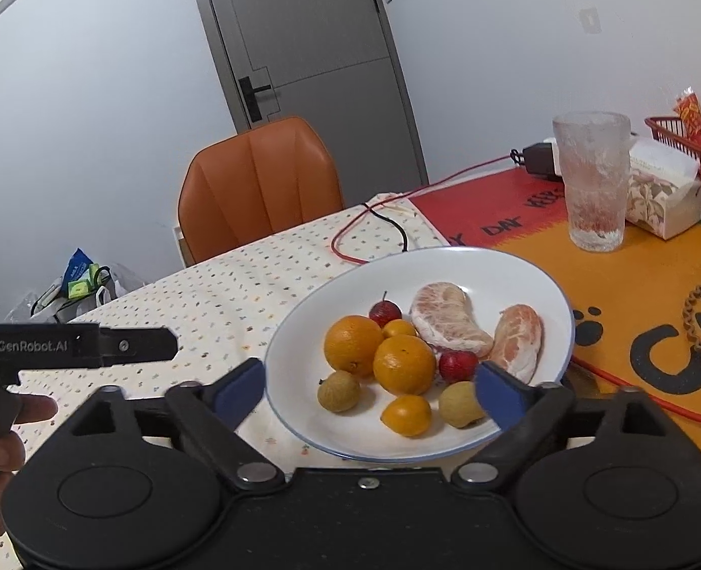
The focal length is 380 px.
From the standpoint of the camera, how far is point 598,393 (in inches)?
7.48

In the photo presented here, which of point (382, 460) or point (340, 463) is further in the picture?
point (340, 463)

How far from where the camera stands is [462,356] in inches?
8.73

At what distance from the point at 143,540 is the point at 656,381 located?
0.265m

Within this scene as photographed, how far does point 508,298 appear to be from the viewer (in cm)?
26.4

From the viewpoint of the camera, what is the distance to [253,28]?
1.505 metres

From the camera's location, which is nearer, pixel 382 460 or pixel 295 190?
pixel 382 460

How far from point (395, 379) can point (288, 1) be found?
76.78 inches

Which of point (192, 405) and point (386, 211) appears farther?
point (386, 211)

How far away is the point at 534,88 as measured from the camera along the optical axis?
0.805 meters

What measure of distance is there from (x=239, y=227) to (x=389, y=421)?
96.7cm

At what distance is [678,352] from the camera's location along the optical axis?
7.26 inches

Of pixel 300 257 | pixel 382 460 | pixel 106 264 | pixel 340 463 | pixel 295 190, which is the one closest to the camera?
pixel 382 460

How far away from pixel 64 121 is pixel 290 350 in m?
2.172

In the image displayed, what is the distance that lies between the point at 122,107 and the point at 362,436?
6.780 feet

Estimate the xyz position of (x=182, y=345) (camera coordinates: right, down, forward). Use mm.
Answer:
(-189, 68, 390)

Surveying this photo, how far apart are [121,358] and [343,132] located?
1867mm

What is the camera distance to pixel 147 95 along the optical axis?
1.557 m

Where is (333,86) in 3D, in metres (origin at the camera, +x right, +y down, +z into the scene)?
(-0.096, -1.000, 1.721)

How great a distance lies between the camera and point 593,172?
272 millimetres

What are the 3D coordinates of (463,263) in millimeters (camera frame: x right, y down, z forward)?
(93, -17, 304)

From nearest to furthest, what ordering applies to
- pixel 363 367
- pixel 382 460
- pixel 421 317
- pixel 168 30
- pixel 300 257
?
1. pixel 382 460
2. pixel 363 367
3. pixel 421 317
4. pixel 300 257
5. pixel 168 30

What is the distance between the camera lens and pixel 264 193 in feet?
3.474
